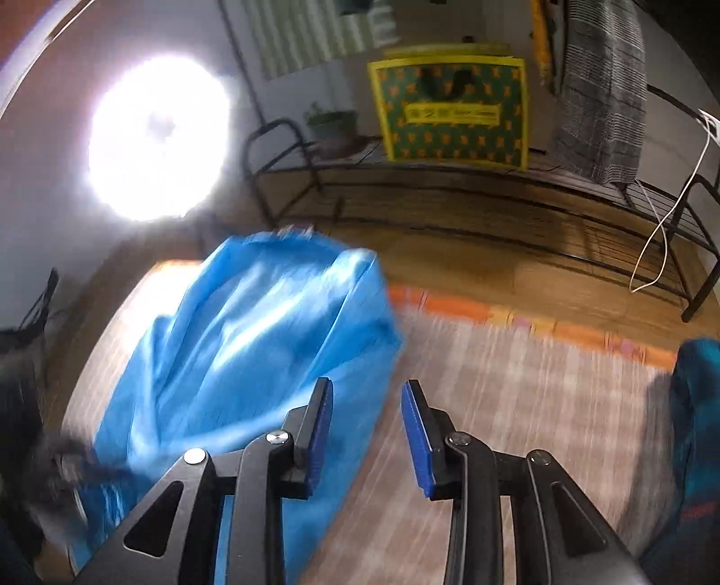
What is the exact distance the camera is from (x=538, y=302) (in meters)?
0.563

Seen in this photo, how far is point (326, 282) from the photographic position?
9.15 inches

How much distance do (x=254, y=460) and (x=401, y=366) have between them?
15.0 cm

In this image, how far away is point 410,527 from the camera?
127 mm

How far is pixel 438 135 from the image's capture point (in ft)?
1.683

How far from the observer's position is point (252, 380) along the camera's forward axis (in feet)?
0.664

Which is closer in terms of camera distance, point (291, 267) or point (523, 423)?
point (523, 423)

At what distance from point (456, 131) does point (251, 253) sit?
49.7 cm

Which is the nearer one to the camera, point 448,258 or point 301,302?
point 301,302

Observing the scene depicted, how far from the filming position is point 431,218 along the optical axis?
31.00 inches

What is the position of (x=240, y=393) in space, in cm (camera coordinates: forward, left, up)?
(19.9, 9.5, -6.6)

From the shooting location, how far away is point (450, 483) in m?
0.063

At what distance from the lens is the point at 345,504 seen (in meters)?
0.146

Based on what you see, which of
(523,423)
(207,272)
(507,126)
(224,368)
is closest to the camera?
(523,423)

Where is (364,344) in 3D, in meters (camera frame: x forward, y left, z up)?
(0.196, -0.003, -0.024)

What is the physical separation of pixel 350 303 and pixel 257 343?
8.5cm

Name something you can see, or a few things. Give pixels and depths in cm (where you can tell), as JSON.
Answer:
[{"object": "checked mat", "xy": [517, 382], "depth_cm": 16.8}, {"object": "glaring round lamp", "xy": [158, 137], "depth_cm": 32.4}, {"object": "yellow-and-green patterned bag", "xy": [450, 108], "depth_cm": 44.9}, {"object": "potted plant", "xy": [335, 128], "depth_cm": 67.3}, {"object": "plain pale wall", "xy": [54, 190]}, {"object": "low black metal rack", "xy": [450, 181]}]

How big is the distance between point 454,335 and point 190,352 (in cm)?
26.0
